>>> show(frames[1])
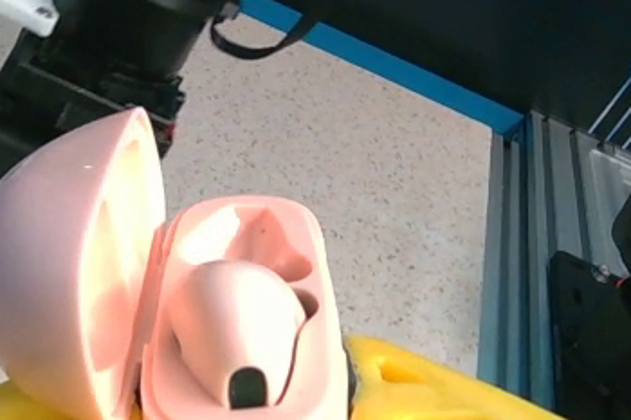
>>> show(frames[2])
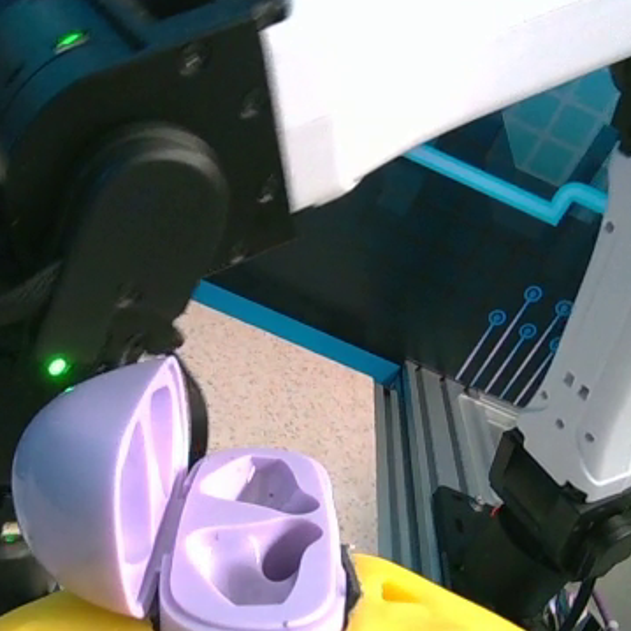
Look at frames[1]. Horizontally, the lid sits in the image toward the left.
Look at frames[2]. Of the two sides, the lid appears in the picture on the left.
